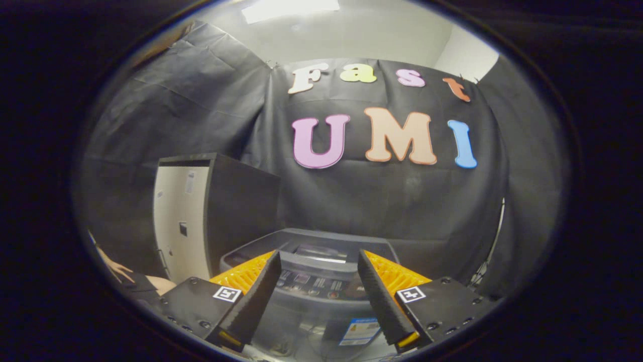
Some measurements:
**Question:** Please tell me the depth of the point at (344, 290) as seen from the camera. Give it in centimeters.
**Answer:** 23.4

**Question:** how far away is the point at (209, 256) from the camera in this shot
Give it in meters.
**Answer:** 0.270

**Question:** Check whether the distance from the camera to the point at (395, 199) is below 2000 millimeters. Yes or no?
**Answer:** Yes

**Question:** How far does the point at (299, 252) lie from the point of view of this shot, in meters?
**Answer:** 0.377

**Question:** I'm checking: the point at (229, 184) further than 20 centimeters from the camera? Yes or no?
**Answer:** Yes

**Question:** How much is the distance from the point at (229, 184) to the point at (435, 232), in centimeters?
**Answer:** 78.1

